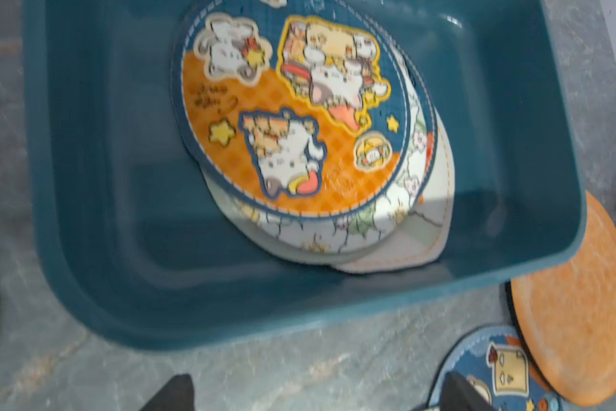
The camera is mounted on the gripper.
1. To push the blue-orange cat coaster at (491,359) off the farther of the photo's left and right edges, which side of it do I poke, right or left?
right
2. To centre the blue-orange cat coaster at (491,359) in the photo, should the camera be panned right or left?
right
